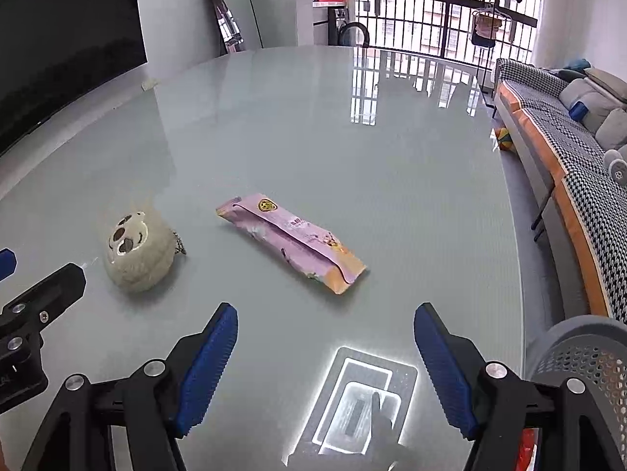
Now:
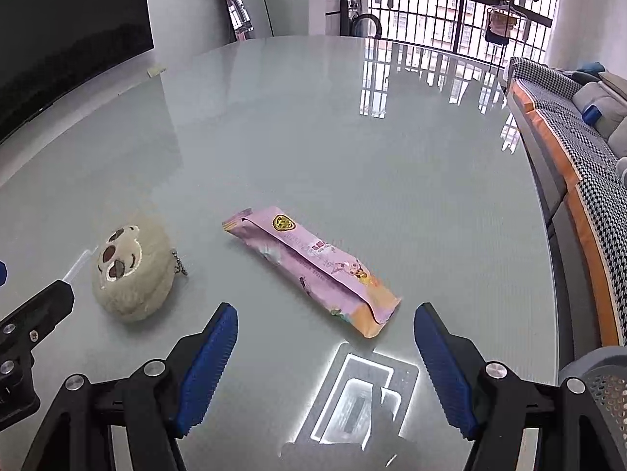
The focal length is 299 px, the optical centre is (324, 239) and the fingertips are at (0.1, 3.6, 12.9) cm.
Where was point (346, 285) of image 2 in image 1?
[319, 251]
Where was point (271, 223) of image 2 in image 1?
[256, 206]
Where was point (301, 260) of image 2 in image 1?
[282, 234]
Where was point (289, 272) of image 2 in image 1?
[273, 246]
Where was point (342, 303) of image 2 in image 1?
[316, 266]
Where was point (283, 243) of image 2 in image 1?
[267, 221]
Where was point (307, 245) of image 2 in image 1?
[287, 221]
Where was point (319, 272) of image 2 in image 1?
[297, 243]
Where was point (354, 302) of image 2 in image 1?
[326, 265]
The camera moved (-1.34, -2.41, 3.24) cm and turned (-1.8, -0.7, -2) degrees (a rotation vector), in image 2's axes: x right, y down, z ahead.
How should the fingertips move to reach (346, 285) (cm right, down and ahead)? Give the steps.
Match in image 1: (319, 251)
Lens distortion: small
Corrected for the turn = (319, 251) rotated by (1.8, 0.7, 2) degrees = (322, 241)
Parallax in y = 241 - 285 = -44 px
Pixels from centre = 241 - 239 = 2 px
Depth = (focal length × move down - pixels from centre × move ahead) / parallax = (299 × (-2.41) - 2 × 3.24) / (-44) = (-720.59 - 6.48) / (-44) = -727.07 / (-44) = 16.5 cm
Right of the camera = (x - centre x) × depth / focal length = (346 - 324) × 16.5 / 299 = 1.2 cm
Down from the camera = (y - centre y) × depth / focal length = (285 - 239) × 16.5 / 299 = 2.5 cm
Offset = (right, down, depth) - fingertips = (1.2, 2.5, 16.5) - (0.1, 3.6, 12.9) = (1.1, -1.1, 3.6) cm
If I closed now, would that point be between the fingertips? no
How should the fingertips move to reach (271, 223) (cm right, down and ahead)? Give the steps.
Match in image 1: (256, 206)
Lens distortion: small
Corrected for the turn = (256, 206) rotated by (1.8, 0.7, 2) degrees = (261, 194)
Parallax in y = 194 - 223 = -29 px
Pixels from centre = 194 - 239 = -45 px
Depth = (focal length × move down - pixels from centre × move ahead) / parallax = (299 × (-2.41) - (-45) × 3.24) / (-29) = (-720.59 - (-145.8)) / (-29) = -574.79 / (-29) = 19.8 cm
Right of the camera = (x - centre x) × depth / focal length = (271 - 324) × 19.8 / 299 = -3.5 cm
Down from the camera = (y - centre y) × depth / focal length = (223 - 239) × 19.8 / 299 = -1.1 cm
Offset = (right, down, depth) - fingertips = (-3.5, -1.1, 19.8) - (0.1, 3.6, 12.9) = (-3.6, -4.7, 6.9) cm
If I closed now, would that point be between the fingertips? no
